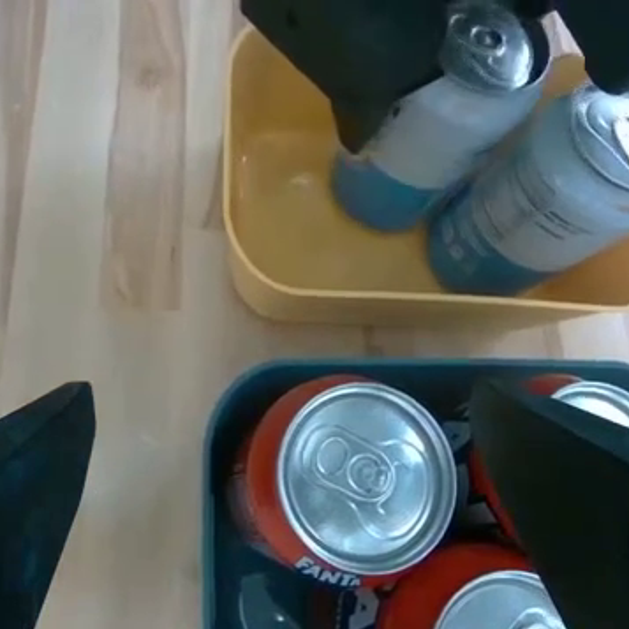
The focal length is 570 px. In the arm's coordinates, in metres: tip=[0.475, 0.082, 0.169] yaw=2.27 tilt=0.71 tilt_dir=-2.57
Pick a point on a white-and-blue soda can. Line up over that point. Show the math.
White-and-blue soda can: at (585, 184)
Where the gripper would land: (257, 450)
Offset right in the image ≈ 0.127 m
Offset up in the image ≈ 0.102 m
Image right, in the arm's axes = (cos(yaw), sin(yaw)) = (cos(2.27), sin(2.27)) = (-0.644, 0.765)
Image up, in the arm's axes = (-sin(yaw), cos(yaw)) = (-0.765, -0.644)
Move = offset right · image right + offset up · image up = 0.127 · (-0.644, 0.765) + 0.102 · (-0.765, -0.644) = (-0.160, 0.031) m
Target = tip + move = (0.475, 0.082) + (-0.160, 0.031) = (0.315, 0.113) m
Length of the move = √((-0.160)² + 0.031²) = 0.163 m
Lined up before the move (within 0.02 m)? 0.163 ≥ 0.02, so no
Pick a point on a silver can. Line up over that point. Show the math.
Silver can: at (503, 605)
Where the gripper would land: (257, 450)
Offset right in the image ≈ 0.069 m
Offset up in the image ≈ -0.042 m
Image right, in the arm's axes = (cos(yaw), sin(yaw)) = (cos(2.27), sin(2.27)) = (-0.644, 0.765)
Image up, in the arm's axes = (-sin(yaw), cos(yaw)) = (-0.765, -0.644)
Move = offset right · image right + offset up · image up = 0.069 · (-0.644, 0.765) + (-0.042) · (-0.765, -0.644) = (-0.012, 0.080) m
Target = tip + move = (0.475, 0.082) + (-0.012, 0.080) = (0.463, 0.162) m
Length of the move = √((-0.012)² + 0.080²) = 0.081 m
Lined up before the move (within 0.02 m)? 0.081 ≥ 0.02, so no
